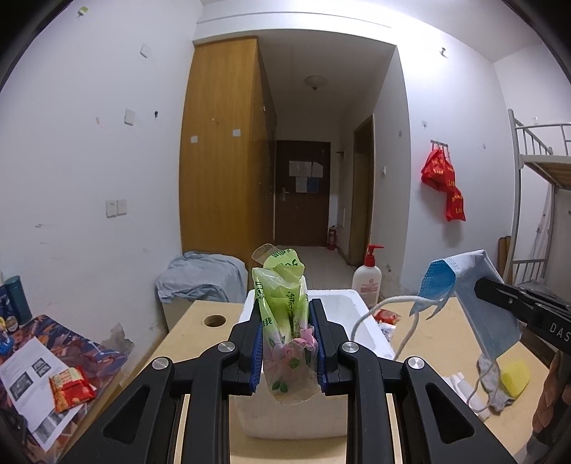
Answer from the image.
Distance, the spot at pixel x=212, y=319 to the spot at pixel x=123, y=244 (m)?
0.875 metres

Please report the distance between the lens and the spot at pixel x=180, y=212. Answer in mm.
1692 millimetres

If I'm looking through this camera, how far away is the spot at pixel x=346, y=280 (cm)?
274.3 centimetres

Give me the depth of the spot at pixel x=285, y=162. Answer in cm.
399.3 centimetres

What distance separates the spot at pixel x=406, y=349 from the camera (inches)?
16.1 inches

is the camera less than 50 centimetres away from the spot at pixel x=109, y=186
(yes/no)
no

